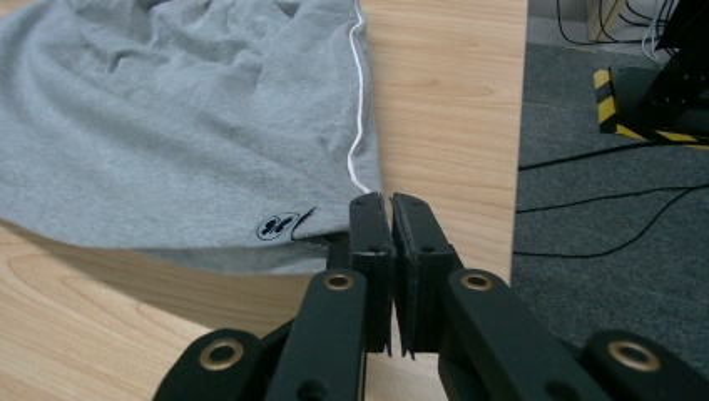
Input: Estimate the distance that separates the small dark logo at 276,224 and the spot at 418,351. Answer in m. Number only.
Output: 0.120
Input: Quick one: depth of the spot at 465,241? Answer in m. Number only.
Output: 0.200
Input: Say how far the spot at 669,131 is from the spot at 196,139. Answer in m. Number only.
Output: 1.298
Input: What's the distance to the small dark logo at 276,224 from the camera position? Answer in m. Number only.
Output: 0.185
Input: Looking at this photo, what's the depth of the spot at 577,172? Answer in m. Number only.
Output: 1.001
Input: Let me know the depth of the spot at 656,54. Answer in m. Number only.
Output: 1.285
